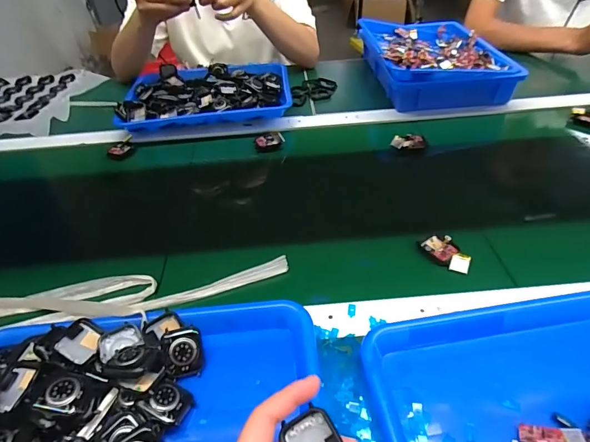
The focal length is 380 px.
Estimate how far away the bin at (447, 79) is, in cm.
80.2
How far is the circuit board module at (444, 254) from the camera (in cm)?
46.3
